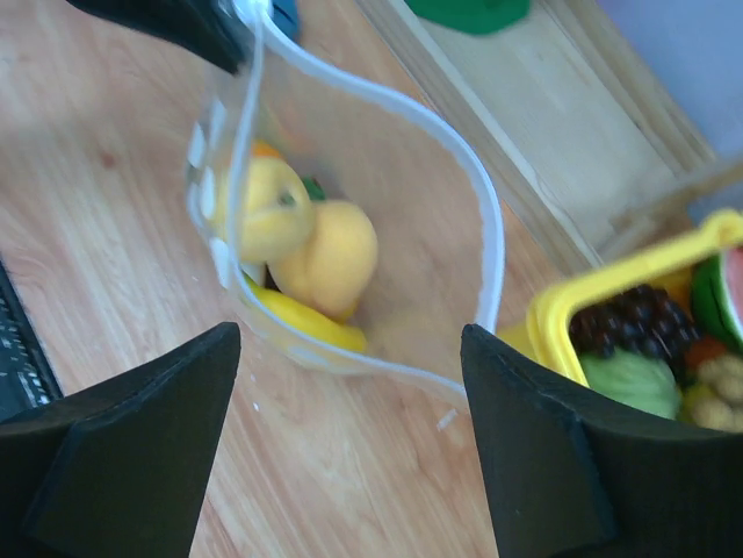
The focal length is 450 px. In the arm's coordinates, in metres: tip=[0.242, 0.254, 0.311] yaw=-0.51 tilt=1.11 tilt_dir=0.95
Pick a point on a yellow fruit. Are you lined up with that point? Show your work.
Yellow fruit: at (326, 273)
Where the gripper would land, going straight down: (290, 366)
Error right in the picture ~ 0.012 m
Error up in the picture ~ 0.055 m
Picture right, in the arm's axes = (cos(yaw), sin(yaw)) = (cos(-0.51), sin(-0.51)) = (0.873, -0.488)
Picture up, in the arm's axes = (-sin(yaw), cos(yaw)) = (0.488, 0.873)
Move = error right * picture right + error up * picture up = 0.012 * (0.873, -0.488) + 0.055 * (0.488, 0.873) = (0.037, 0.042) m
Goal = tip + move = (0.242, 0.254) + (0.037, 0.042) = (0.279, 0.296) m
Distance to move = sqrt(0.037**2 + 0.042**2) = 0.056 m
Lined up (within 0.02 m)? 0.056 >= 0.02, so no
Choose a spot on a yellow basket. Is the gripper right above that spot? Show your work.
Yellow basket: at (664, 266)
Where the gripper would land, going straight down: (290, 366)
Error right in the picture ~ 0.187 m
Error up in the picture ~ 0.047 m
Picture right, in the arm's axes = (cos(yaw), sin(yaw)) = (cos(-0.51), sin(-0.51)) = (0.873, -0.488)
Picture up, in the arm's axes = (-sin(yaw), cos(yaw)) = (0.488, 0.873)
Move = error right * picture right + error up * picture up = 0.187 * (0.873, -0.488) + 0.047 * (0.488, 0.873) = (0.186, -0.050) m
Goal = tip + move = (0.242, 0.254) + (0.186, -0.050) = (0.428, 0.204) m
Distance to move = sqrt(0.186**2 + (-0.050)**2) = 0.193 m
Lined up (within 0.02 m)? 0.193 >= 0.02, so no
